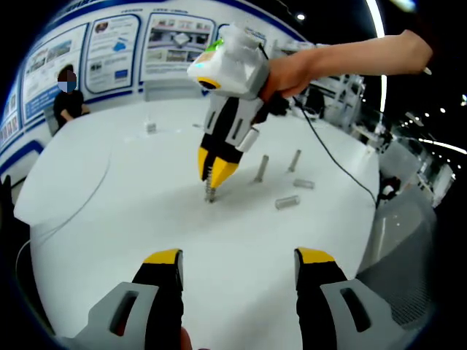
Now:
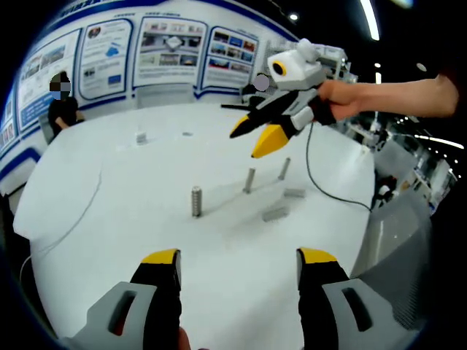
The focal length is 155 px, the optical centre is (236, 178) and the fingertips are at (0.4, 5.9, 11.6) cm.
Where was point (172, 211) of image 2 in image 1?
[180, 200]
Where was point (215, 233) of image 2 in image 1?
[223, 223]
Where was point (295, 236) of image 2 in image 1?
[306, 226]
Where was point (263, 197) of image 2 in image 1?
[275, 187]
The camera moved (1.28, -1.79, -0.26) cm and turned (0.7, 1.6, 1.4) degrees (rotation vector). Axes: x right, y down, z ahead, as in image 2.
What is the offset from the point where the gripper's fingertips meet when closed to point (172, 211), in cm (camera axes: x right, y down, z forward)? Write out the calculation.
Same point in image 1: (180, 200)
Lens distortion: small
With the camera's turn undone = (180, 200) rotated by (-0.7, -1.6, -1.4) degrees = (176, 204)
Disparity in y = 204 - 211 = -7 px, too small to triangulate
Depth by eye: about 24.3 cm
Right of the camera: about -10.8 cm
Down from the camera: about 5.7 cm
From the fingertips = (right, down, depth) - fingertips = (-10.8, 5.7, 24.3) - (0.4, 5.9, 11.6) = (-11.2, -0.2, 12.7) cm
Between the fingers? no
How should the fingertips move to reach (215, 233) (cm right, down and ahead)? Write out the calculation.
Same point in image 1: (223, 223)
Lens distortion: too large to triangulate
Depth by eye: about 22.6 cm
Right of the camera: about -3.2 cm
Down from the camera: about 8.5 cm
From the fingertips = (right, down, depth) - fingertips = (-3.2, 8.5, 22.6) - (0.4, 5.9, 11.6) = (-3.6, 2.6, 11.0) cm
Between the fingers? no
